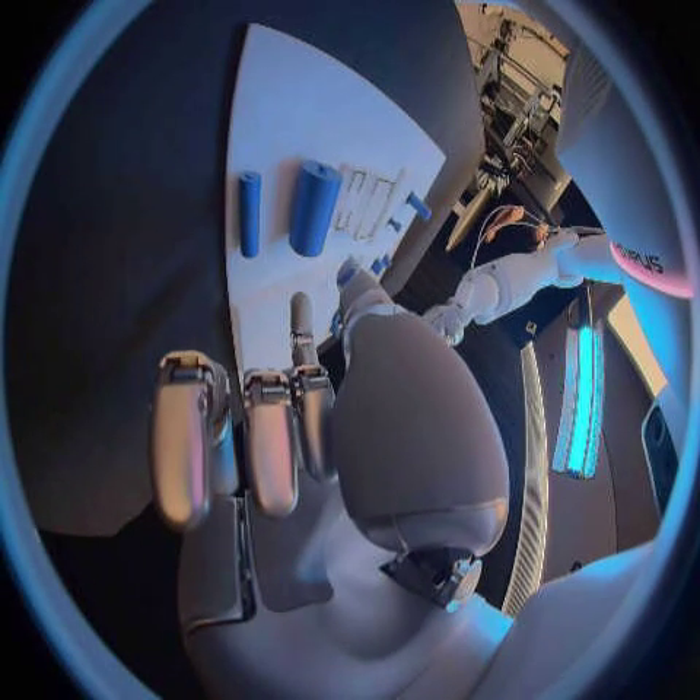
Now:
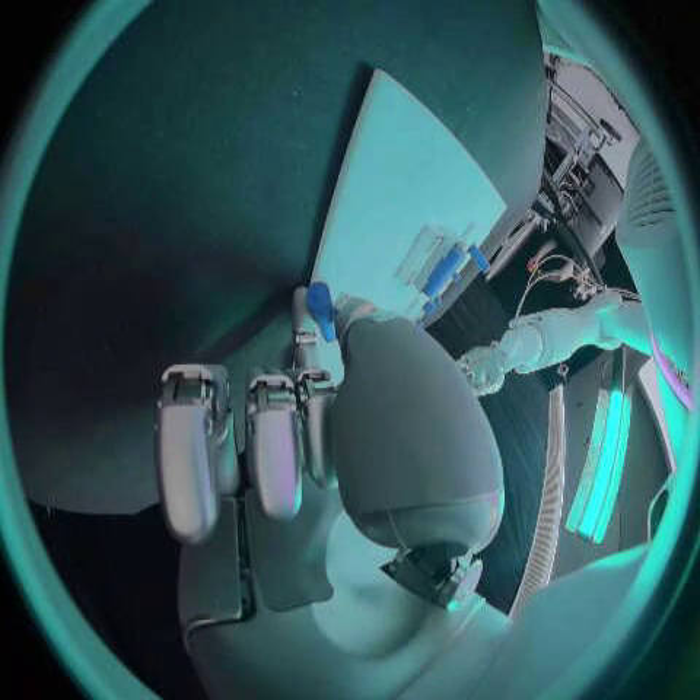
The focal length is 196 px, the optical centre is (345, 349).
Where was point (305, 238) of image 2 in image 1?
[209, 188]
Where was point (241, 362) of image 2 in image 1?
[173, 331]
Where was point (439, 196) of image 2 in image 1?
[353, 136]
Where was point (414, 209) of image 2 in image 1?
[325, 150]
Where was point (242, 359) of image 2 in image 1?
[173, 328]
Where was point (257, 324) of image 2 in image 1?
[179, 285]
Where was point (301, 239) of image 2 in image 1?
[205, 190]
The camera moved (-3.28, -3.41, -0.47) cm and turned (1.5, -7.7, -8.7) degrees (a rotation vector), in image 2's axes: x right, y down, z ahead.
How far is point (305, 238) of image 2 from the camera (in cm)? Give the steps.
Match in image 1: (209, 188)
Lens distortion: too large to triangulate
Depth ≈ 9.8 cm
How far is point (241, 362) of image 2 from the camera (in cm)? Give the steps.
Match in image 1: (173, 331)
Lens distortion: too large to triangulate
Depth ≈ 13.7 cm
